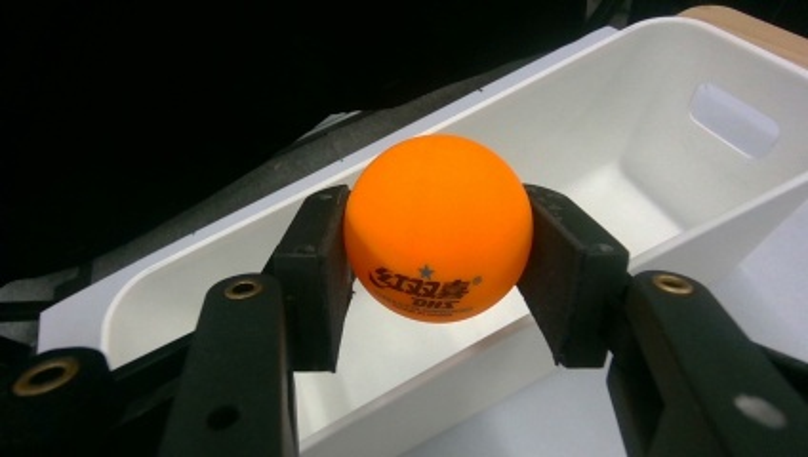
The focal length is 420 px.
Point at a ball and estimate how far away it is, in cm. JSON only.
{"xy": [439, 218], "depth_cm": 8.5}
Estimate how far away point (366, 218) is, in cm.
8.9
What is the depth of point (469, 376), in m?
0.144
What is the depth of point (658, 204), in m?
0.242
